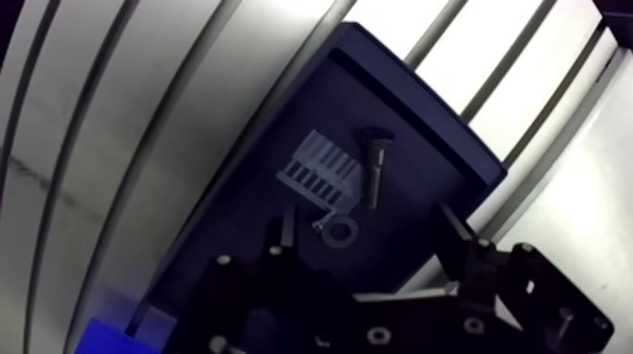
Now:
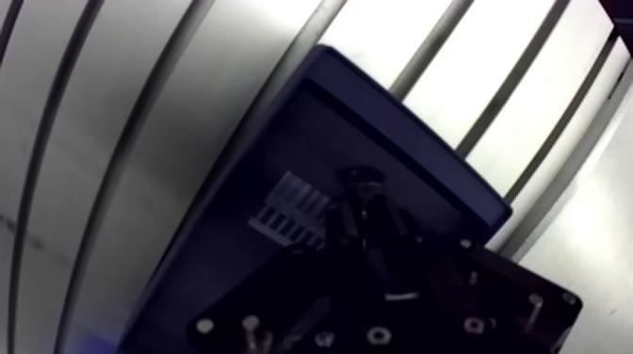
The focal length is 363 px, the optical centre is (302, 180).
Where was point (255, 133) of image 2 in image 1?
[290, 92]
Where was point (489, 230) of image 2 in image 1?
[486, 188]
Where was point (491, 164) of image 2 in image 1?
[489, 133]
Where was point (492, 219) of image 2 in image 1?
[489, 179]
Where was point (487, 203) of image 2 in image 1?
[486, 165]
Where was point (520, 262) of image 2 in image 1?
[515, 225]
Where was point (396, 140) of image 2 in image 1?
[408, 103]
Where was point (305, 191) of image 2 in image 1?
[328, 148]
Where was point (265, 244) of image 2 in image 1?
[289, 196]
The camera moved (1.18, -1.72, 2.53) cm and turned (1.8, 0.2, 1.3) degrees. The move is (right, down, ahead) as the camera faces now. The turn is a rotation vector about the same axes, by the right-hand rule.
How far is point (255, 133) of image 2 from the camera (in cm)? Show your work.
In image 1: (290, 92)
Lens distortion: small
Corrected for the turn = (290, 92) rotated by (-1.8, -0.2, -1.3) degrees = (287, 104)
Parallax in x = 287 - 255 = 32 px
Pixels from centre = 287 - 302 = -15 px
Depth = (focal length * move right - pixels from centre * move ahead) / parallax = (363 * 1.18 - (-15) * 2.53) / 32 = (428.34 - (-37.95)) / 32 = 466.29 / 32 = 14.6 cm
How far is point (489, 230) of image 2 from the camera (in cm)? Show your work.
In image 1: (486, 188)
Lens distortion: too large to triangulate
Estimated depth ≈ 16.6 cm
